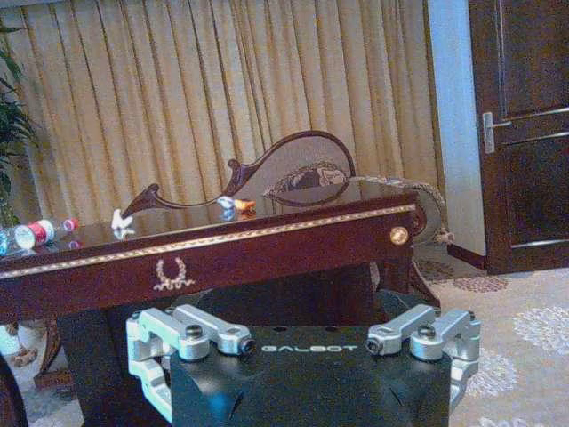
- viewer distance to the bottle at (31, 233): 3 feet
- the spot at pixel (480, 299) depth: 6 feet
- the spot at pixel (168, 205) depth estimate: 8 feet
- estimated 3D distance, the bottle at (31, 233) to the spot at pixel (480, 299): 7 feet
- distance between the spot at pixel (98, 60) and the spot at pixel (175, 88): 2 feet
- depth to the spot at pixel (446, 164): 8 feet
- distance the spot at pixel (446, 164) to the spot at pixel (199, 102): 6 feet
